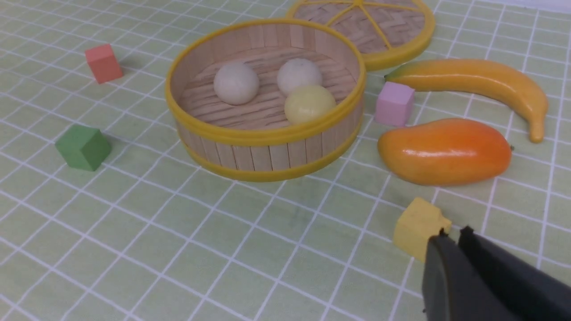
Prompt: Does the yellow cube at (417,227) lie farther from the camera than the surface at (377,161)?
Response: no

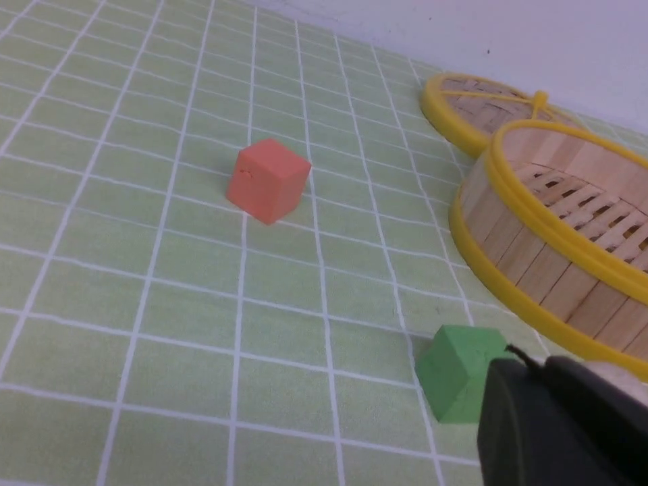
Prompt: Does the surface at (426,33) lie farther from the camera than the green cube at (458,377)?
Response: yes

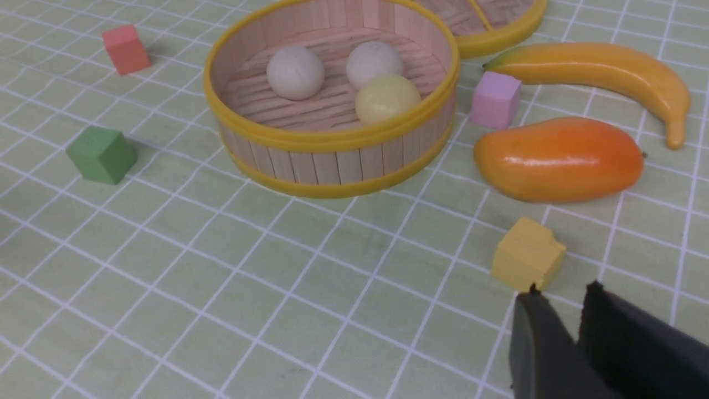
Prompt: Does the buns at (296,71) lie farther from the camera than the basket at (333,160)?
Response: yes

